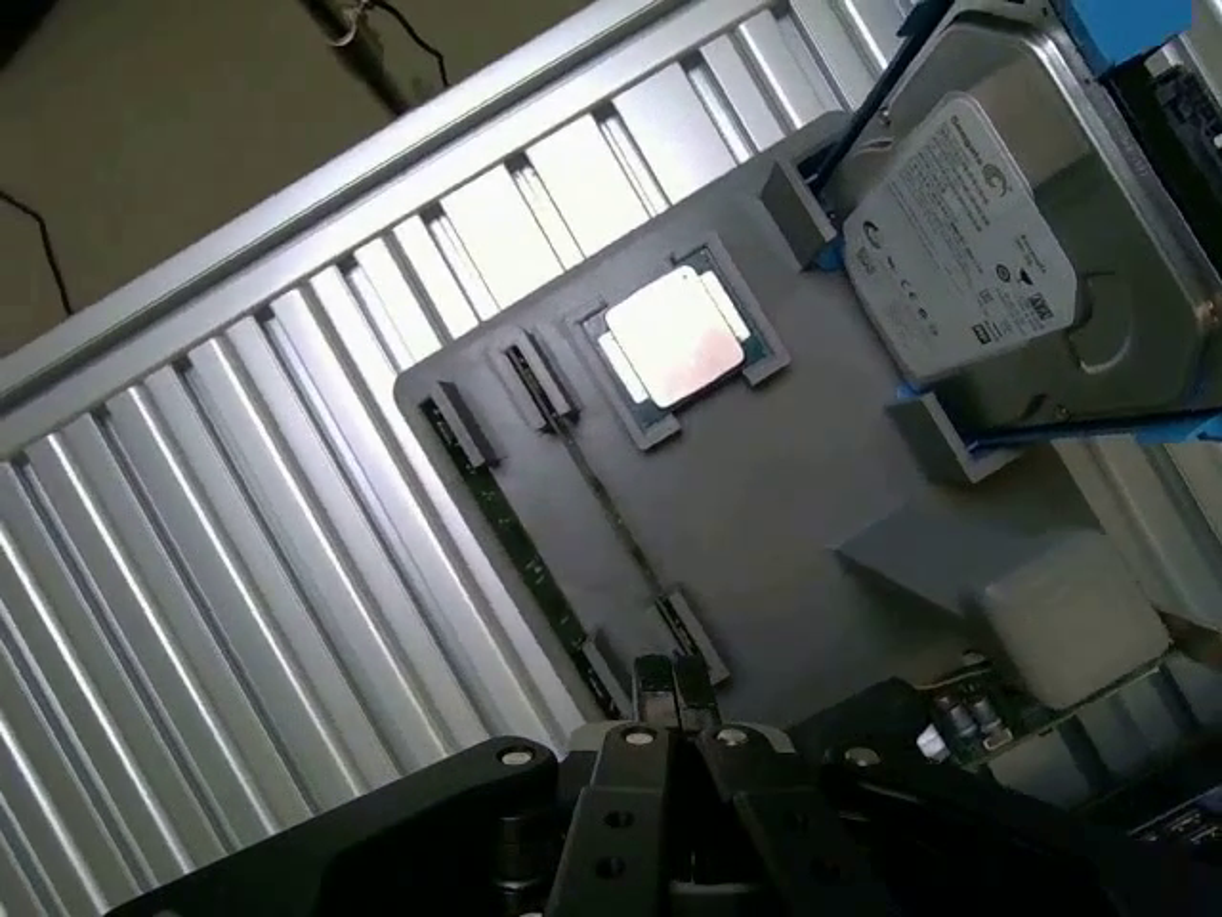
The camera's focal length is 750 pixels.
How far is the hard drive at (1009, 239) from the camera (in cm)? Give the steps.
Physical span ≈ 9.6 cm
Endpoints: (908, 71), (1117, 418)
Span in pixels = √((1117 − 908)² + (418 − 71)²) = 405 px
Depth = focal length × physical span ÷ span in pixels = 750 × 9.6 ÷ 405 = 17.8 cm
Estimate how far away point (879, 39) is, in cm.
29.0
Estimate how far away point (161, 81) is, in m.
1.169
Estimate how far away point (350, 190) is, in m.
0.300
